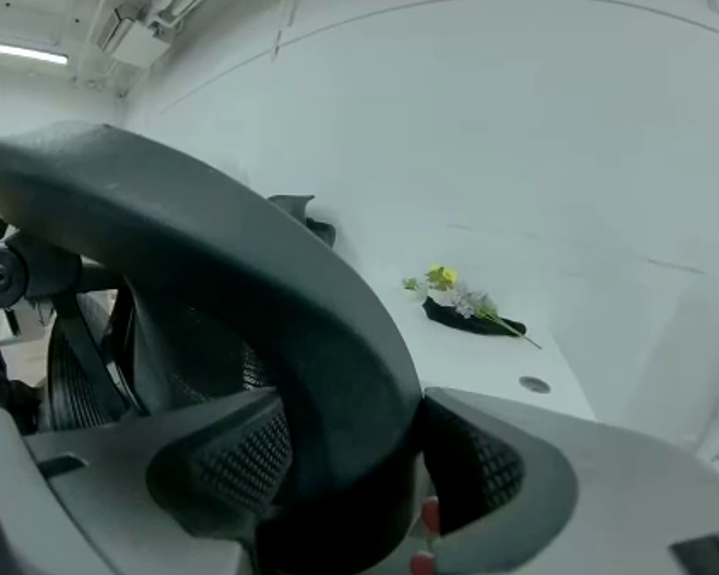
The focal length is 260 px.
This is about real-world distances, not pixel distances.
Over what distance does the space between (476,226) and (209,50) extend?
3207 mm

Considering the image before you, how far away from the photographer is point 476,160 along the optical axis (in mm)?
987

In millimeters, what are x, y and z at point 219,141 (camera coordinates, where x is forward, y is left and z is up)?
(1814, 1178, 1216)

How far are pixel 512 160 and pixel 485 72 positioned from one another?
1.474 ft

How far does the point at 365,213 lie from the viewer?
127.1 centimetres

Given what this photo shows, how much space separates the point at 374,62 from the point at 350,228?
0.954m

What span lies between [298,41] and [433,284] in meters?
1.881

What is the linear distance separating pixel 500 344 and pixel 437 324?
0.221 meters

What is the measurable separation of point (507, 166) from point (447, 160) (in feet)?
0.857

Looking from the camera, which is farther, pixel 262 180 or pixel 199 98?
pixel 199 98

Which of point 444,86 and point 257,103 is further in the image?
point 257,103

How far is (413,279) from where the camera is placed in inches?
44.80

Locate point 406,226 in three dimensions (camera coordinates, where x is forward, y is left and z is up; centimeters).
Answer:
(117.9, -22.1, 28.1)

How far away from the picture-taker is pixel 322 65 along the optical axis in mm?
1276

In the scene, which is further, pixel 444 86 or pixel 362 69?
pixel 362 69

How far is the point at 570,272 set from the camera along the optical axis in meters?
0.877

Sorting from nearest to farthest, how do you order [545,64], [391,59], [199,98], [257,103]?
[545,64], [391,59], [257,103], [199,98]

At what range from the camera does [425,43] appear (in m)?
0.983

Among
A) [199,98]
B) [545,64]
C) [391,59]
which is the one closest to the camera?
[545,64]

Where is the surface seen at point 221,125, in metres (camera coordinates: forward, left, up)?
(1.792, 1.174, 1.358)

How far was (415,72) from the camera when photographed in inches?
40.81

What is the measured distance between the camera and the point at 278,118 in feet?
4.872

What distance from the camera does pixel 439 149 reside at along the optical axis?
1.054 m
